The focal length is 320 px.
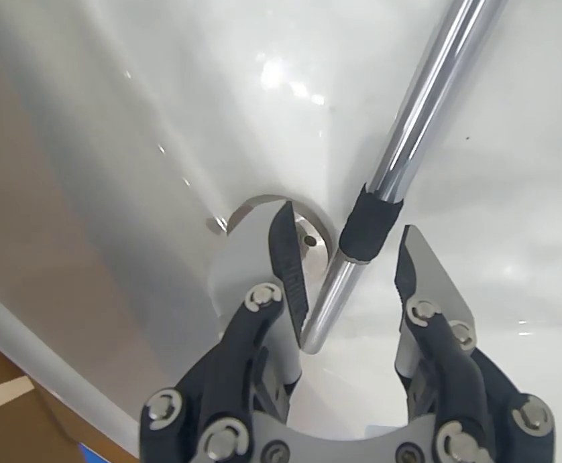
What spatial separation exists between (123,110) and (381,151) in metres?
0.119

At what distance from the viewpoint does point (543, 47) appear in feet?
0.286

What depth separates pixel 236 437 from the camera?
0.205 ft

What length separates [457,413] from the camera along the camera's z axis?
0.196ft

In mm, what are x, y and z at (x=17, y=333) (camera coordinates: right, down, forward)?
(-87, 34, 112)

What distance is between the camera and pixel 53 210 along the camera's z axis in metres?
0.131

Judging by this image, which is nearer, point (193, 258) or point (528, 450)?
point (528, 450)

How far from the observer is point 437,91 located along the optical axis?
10.2 centimetres

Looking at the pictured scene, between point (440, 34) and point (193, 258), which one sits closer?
point (440, 34)

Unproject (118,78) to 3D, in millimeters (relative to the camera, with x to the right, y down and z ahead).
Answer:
(-74, -69, 153)

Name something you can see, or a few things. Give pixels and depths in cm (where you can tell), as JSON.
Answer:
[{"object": "chrome rod", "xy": [440, 68], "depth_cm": 9.9}, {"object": "black collar", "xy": [369, 220], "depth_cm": 13.0}, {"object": "clear tray", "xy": [102, 79]}]

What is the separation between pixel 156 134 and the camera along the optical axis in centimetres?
16.4

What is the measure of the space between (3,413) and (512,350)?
0.774 ft

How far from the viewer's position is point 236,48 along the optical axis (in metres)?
0.127

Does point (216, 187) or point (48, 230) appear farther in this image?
point (216, 187)

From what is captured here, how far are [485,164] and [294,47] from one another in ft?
0.278

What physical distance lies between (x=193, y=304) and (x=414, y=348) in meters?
0.121

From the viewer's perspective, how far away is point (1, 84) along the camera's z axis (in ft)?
0.410
